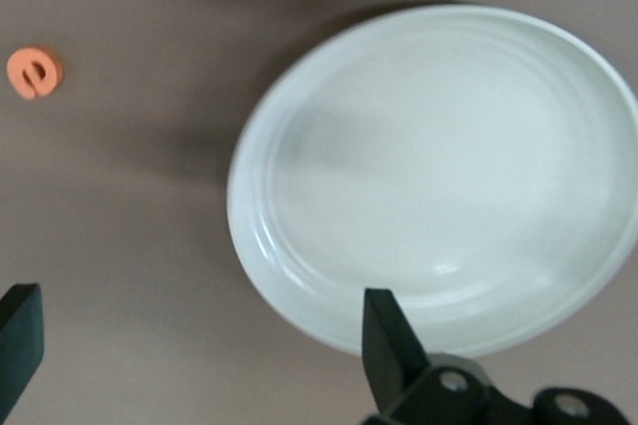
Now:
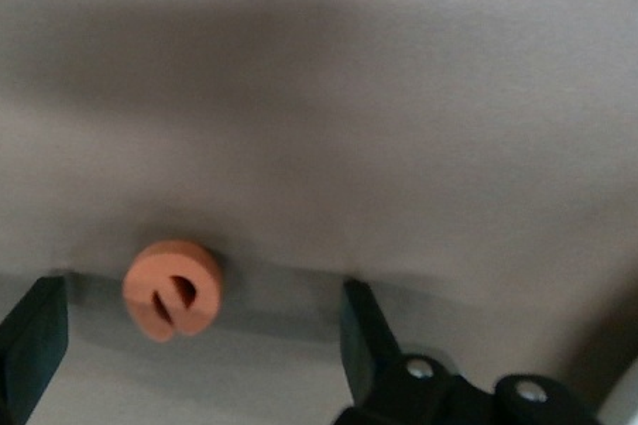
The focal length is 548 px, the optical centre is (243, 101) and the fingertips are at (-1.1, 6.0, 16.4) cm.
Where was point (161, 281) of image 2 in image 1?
[26, 63]
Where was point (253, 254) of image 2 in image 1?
[78, 56]
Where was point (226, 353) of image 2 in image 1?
[66, 112]
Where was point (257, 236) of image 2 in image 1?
[78, 45]
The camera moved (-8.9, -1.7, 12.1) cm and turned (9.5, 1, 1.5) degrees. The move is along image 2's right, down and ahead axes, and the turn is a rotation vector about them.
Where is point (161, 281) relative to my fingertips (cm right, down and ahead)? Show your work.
Same point in image 1: (26, 63)
Lens distortion: small
Corrected for the turn = (26, 63) rotated by (-9.5, -1, -1.5) degrees = (14, 160)
Shift in x = 14 − 161 = -147 px
Pixels from centre = 14 − 243 = -229 px
Depth = (focal length × move right − pixels from centre × move ahead) / shift = (548 × (-8.9) − (-229) × 12.1) / (-147) = (-4877.2 − (-2770.9)) / (-147) = -2106.3 / (-147) = 14.3 cm
Right of the camera = (x − centre x) × depth / focal length = (161 − 243) × 14.3 / 548 = -2.1 cm
Down from the camera = (y − centre y) × depth / focal length = (281 − 101) × 14.3 / 548 = 4.7 cm
Offset = (right, down, depth) − fingertips = (-2.1, 4.7, 14.3) − (-1.1, 6.0, 16.4) = (-1.0, -1.3, -2.1) cm
Between the fingers? maybe
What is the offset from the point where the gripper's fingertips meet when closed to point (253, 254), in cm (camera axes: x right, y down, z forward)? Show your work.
Same point in image 1: (78, 56)
Lens distortion: small
Corrected for the turn = (78, 56) rotated by (-9.5, -1, -1.5) degrees = (67, 152)
Shift in x = 67 − 253 = -186 px
Pixels from centre = 67 − 243 = -176 px
Depth = (focal length × move right − pixels from centre × move ahead) / shift = (548 × (-8.9) − (-176) × 12.1) / (-186) = (-4877.2 − (-2129.6)) / (-186) = -2747.6 / (-186) = 14.8 cm
Right of the camera = (x − centre x) × depth / focal length = (253 − 243) × 14.8 / 548 = 0.3 cm
Down from the camera = (y − centre y) × depth / focal length = (254 − 101) × 14.8 / 548 = 4.1 cm
Offset = (right, down, depth) − fingertips = (0.3, 4.1, 14.8) − (-1.1, 6.0, 16.4) = (1.4, -1.9, -1.6) cm
Between the fingers? no
